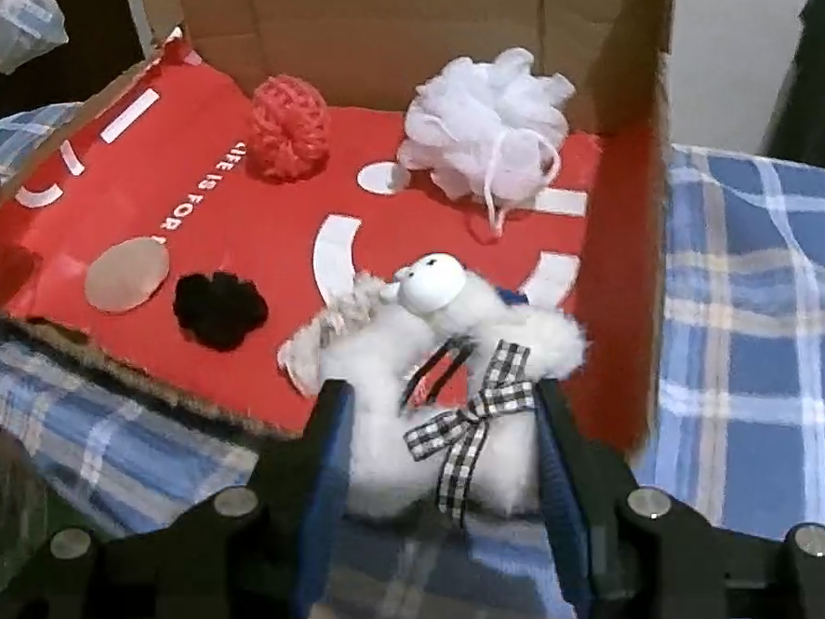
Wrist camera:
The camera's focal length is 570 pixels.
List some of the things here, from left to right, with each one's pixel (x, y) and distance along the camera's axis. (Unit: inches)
- beige round pad: [128, 273]; 11.3 in
- black scrunchie: [219, 310]; 9.4 in
- red yarn ball: [287, 140]; 12.9 in
- white plastic bag: [494, 133]; 11.6 in

